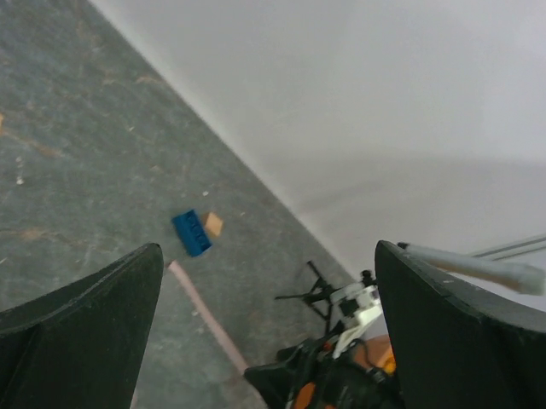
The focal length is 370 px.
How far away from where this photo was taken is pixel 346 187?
2.749ft

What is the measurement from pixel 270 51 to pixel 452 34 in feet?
0.961

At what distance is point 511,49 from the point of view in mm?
595

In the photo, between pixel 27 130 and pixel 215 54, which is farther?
pixel 215 54

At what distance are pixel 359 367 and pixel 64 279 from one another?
0.324 m

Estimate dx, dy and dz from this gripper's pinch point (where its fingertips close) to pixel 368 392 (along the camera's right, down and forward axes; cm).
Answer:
(10.1, 17.6, 23.0)

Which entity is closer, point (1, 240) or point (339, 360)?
point (1, 240)

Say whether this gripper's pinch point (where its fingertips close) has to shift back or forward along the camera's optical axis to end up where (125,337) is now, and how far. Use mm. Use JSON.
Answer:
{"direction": "back", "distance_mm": 38}

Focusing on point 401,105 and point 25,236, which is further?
point 401,105

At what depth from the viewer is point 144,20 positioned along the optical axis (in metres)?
0.591

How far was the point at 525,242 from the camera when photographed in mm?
935

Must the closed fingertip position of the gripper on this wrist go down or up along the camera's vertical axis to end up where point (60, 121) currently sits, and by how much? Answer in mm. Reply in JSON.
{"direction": "up", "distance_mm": 118}

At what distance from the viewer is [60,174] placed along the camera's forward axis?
41.0cm

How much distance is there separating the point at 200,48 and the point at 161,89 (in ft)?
0.314

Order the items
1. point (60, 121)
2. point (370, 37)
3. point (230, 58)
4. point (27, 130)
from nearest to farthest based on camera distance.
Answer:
point (27, 130), point (60, 121), point (370, 37), point (230, 58)

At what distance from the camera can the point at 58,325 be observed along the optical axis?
0.077 m

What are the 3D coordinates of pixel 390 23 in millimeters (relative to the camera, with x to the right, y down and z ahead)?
(184, -284, 576)

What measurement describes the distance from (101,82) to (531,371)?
0.568 m

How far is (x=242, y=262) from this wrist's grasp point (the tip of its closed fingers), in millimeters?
499

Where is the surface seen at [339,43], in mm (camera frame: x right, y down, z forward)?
(109, -264, 601)

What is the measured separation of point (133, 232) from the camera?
468 millimetres

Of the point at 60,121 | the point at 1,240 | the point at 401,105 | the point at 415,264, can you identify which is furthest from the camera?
the point at 401,105

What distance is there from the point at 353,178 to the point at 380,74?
24.6 centimetres

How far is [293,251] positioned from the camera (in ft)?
2.663

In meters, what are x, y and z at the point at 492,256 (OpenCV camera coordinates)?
(0.573, 0.137, 0.957)

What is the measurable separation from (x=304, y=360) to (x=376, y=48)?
1.614 feet

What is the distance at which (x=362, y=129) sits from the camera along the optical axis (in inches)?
28.31
